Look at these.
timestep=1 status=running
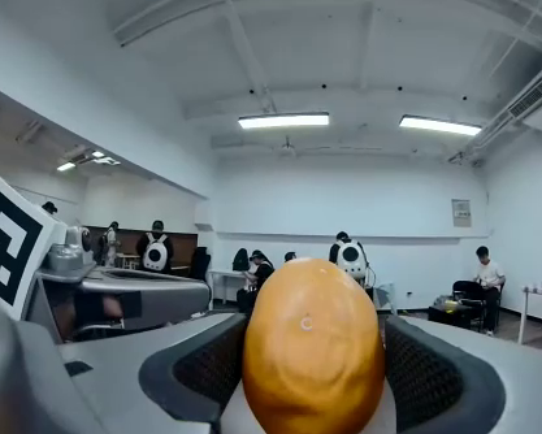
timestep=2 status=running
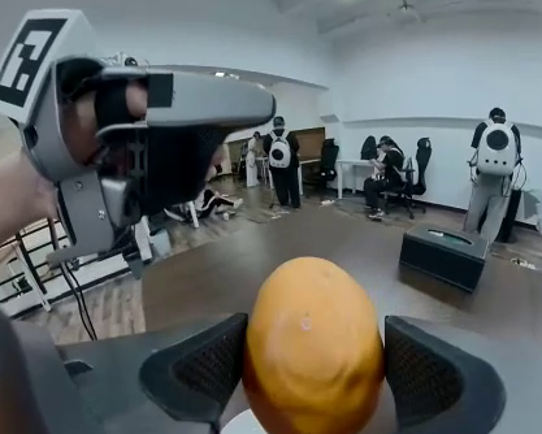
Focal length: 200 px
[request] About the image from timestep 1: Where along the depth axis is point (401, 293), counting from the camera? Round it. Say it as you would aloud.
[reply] three hundred twenty-seven centimetres
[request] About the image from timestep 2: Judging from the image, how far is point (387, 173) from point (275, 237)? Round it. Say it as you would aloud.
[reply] two hundred eighty-eight centimetres
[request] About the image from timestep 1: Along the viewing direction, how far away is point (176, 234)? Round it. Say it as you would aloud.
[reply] five hundred twenty-five centimetres
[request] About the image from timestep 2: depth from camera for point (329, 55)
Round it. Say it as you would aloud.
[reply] three hundred fifty centimetres
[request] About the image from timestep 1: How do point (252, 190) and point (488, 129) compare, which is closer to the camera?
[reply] point (488, 129)
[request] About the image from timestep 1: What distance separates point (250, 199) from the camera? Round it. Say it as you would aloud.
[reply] four hundred sixty-three centimetres
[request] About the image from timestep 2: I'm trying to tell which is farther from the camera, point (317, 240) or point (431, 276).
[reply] point (317, 240)
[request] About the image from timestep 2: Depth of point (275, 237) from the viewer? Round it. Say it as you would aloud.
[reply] seventy-six centimetres
